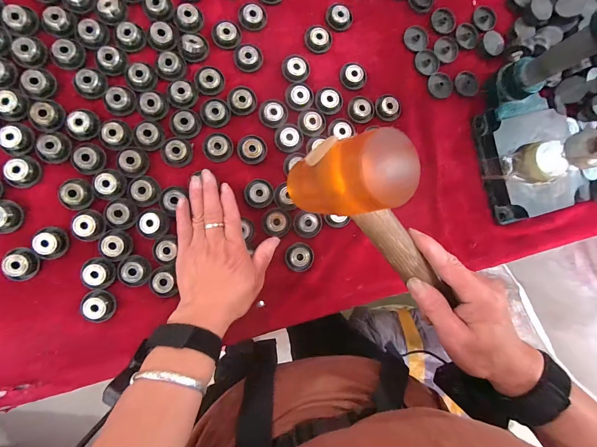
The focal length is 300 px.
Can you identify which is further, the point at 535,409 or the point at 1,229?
the point at 1,229

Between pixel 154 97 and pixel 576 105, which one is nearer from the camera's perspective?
pixel 154 97

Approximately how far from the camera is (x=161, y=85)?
336 millimetres

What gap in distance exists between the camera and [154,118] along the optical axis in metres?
0.330

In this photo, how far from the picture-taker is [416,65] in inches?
15.04

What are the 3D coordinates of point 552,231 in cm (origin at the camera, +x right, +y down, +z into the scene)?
(34.5, 1.1, 40.6)

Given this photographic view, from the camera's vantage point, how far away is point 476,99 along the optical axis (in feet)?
1.295

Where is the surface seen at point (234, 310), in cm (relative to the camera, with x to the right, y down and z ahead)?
(-6.4, 8.8, 30.3)

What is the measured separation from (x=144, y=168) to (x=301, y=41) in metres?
0.239

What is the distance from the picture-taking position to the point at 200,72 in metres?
0.335

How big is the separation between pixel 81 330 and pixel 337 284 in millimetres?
285

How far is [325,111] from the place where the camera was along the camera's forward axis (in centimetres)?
35.9

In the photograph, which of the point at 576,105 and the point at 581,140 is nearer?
the point at 581,140

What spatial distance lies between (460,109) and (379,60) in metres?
0.126

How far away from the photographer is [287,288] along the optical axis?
36.2 cm

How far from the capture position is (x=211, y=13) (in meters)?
0.345

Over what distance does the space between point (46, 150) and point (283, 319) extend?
0.311 meters

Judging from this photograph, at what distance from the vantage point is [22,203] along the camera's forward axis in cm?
31.1

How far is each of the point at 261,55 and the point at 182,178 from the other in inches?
6.75

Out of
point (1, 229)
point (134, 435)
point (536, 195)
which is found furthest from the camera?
point (536, 195)

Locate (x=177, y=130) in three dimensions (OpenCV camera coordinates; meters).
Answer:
(-0.133, -0.102, 0.328)

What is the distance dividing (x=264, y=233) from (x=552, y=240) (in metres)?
0.399

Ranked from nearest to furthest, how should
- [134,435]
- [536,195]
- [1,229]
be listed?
1. [134,435]
2. [1,229]
3. [536,195]
